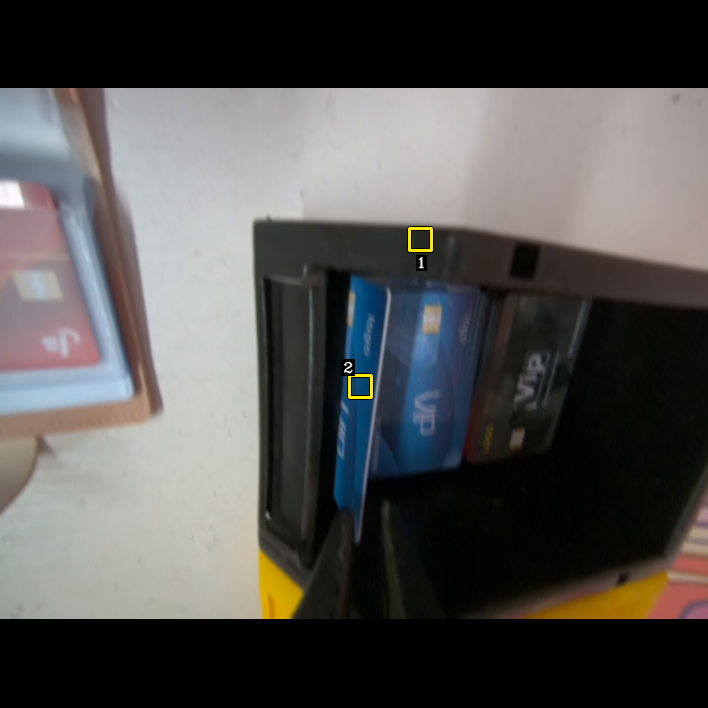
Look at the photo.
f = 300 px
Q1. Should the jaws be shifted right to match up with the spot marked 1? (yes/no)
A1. Yes.

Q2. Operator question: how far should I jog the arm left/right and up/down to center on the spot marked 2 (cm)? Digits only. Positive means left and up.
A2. +0.2, +3.5

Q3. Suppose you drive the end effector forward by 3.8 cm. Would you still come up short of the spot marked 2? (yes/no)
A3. No.

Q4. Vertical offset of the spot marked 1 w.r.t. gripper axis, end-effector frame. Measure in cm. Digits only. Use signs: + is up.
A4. +7.9

